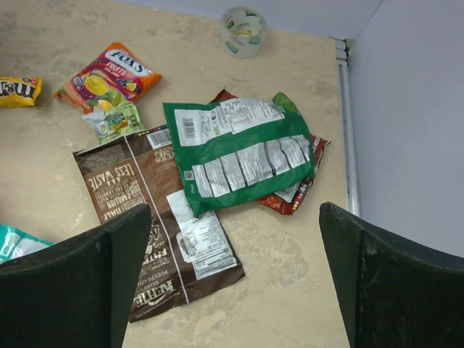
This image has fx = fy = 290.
The dark brown packet located at x=119, y=181 is positioned to the gripper's left.
To line the gripper up with the orange-red packet located at x=114, y=79, it needs to move 210 mm to the left.
To be level with the orange-red packet located at x=114, y=79, the gripper must still advance 359 mm.
Relative to the jaws, the side-to-side position of the small green packet located at x=243, y=148 is 13 mm to the right.
